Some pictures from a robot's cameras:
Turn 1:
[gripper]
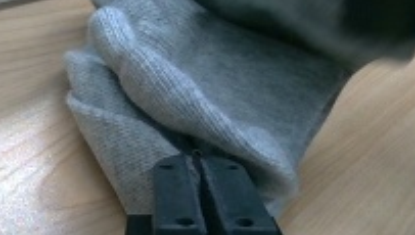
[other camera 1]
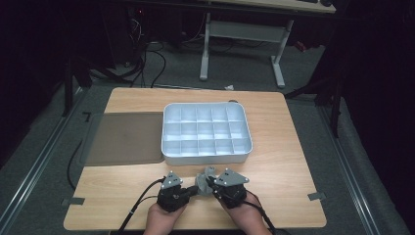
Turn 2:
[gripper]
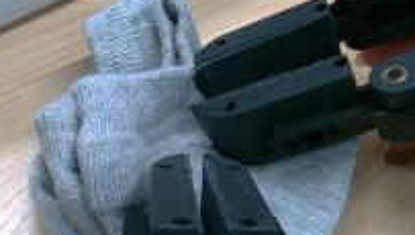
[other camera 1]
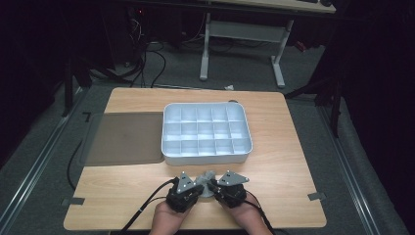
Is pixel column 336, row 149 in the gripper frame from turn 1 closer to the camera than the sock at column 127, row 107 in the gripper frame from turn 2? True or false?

false

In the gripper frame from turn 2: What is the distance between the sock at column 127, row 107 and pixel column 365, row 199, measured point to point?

around 84 millimeters

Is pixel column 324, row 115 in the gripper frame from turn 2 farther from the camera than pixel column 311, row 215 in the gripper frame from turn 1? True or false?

false

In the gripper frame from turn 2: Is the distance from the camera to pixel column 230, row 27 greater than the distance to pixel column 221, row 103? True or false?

true

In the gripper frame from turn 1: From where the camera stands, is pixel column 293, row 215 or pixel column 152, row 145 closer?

pixel column 152, row 145

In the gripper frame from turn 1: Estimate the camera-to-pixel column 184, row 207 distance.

around 74 millimeters

